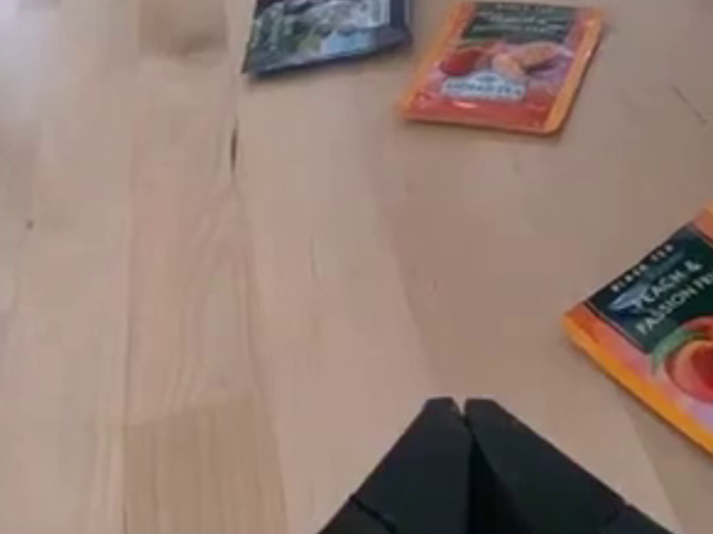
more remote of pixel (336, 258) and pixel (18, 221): Pixel (18, 221).
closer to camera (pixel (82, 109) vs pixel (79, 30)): Pixel (82, 109).
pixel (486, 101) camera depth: 30.0 centimetres.
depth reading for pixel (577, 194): 26.1 centimetres.
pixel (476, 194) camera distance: 27.3 centimetres.
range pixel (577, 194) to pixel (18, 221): 21.9 centimetres.
